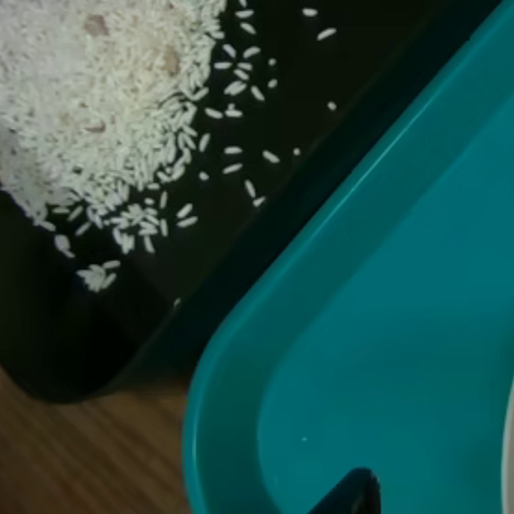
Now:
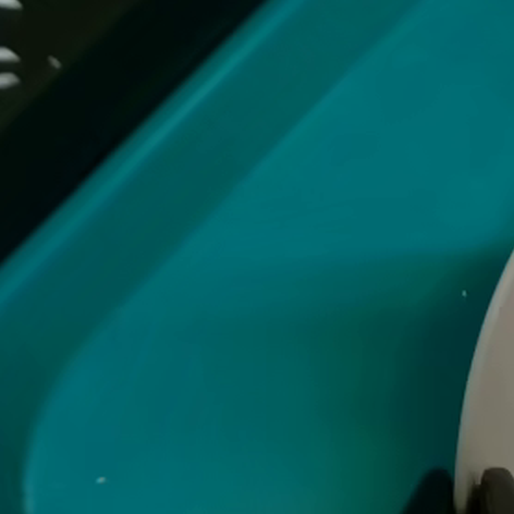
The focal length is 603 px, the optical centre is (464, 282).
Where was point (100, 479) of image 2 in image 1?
[303, 439]
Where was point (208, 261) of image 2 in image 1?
[370, 289]
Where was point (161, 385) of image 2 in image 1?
[341, 376]
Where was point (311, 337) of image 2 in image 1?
[442, 342]
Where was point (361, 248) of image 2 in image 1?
[477, 278]
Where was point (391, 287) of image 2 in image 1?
[498, 306]
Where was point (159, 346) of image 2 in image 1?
[339, 349]
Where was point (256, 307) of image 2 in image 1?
[404, 321]
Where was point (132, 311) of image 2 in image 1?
[321, 325]
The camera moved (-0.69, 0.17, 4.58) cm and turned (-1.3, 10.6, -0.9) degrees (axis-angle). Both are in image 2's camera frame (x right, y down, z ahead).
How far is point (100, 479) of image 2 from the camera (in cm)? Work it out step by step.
In image 1: (303, 439)
Lens distortion: small
Without the rotation = (303, 439) rotated by (1.3, -10.6, 0.9) degrees = (175, 431)
Parallax in x = 175 - 100 = 75 px
Pixels from centre = 175 - 464 = -289 px
Depth = (focal length · move right - pixels from centre · move ahead) / parallax = (603 · (-0.69) - (-289) · 4.58) / 75 = (-416.07 - (-1323.62)) / 75 = 907.55 / 75 = 12.1 cm
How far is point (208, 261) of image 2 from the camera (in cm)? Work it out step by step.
In image 1: (370, 289)
Lens distortion: small
Without the rotation = (370, 289) rotated by (1.3, -10.6, 0.9) degrees = (251, 273)
Parallax in x = 251 - 208 = 43 px
Pixels from centre = 251 - 464 = -213 px
Depth = (focal length · move right - pixels from centre · move ahead) / parallax = (603 · (-0.69) - (-213) · 4.58) / 43 = (-416.07 - (-975.54)) / 43 = 559.47 / 43 = 13.0 cm
